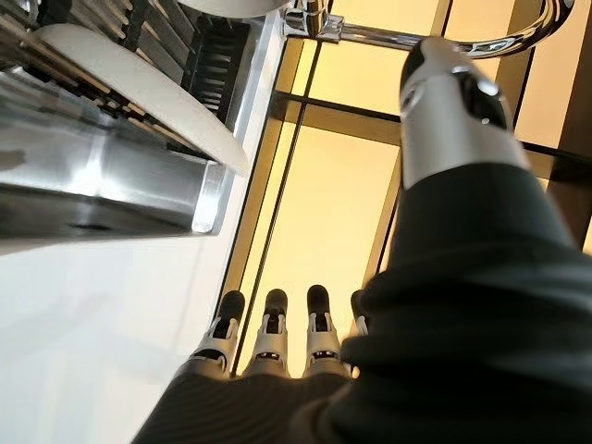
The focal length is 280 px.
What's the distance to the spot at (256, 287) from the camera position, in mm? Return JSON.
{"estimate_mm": 535}
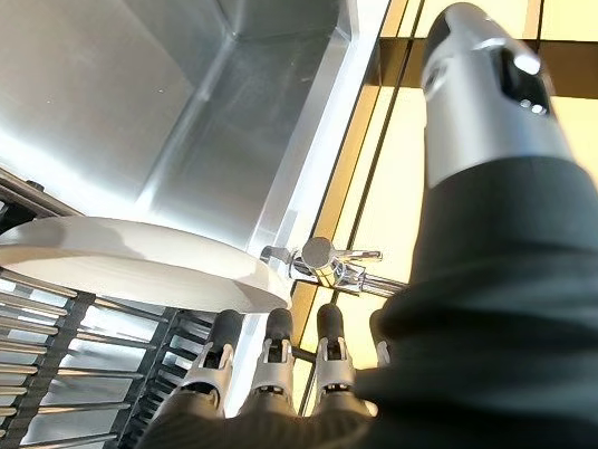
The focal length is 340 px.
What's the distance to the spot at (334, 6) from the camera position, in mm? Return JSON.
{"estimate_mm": 509}
